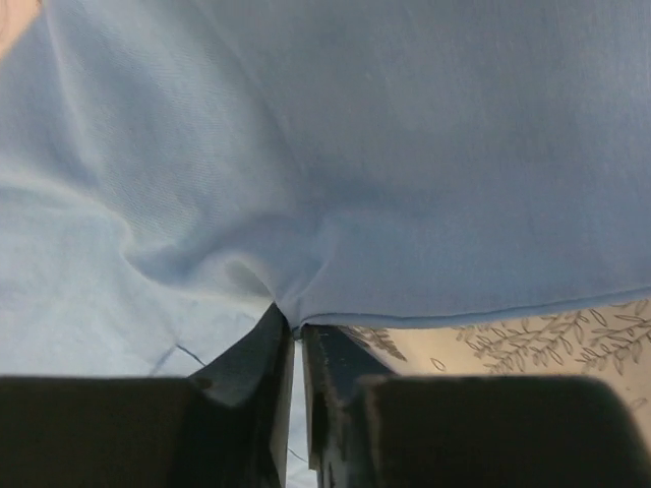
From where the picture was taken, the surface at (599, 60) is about 4 inches away.
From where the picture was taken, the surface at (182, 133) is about 6 inches away.
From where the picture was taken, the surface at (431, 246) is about 5 inches away.
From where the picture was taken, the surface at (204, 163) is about 6 inches away.
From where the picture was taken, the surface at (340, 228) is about 6 inches away.
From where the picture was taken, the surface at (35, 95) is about 5 inches away.
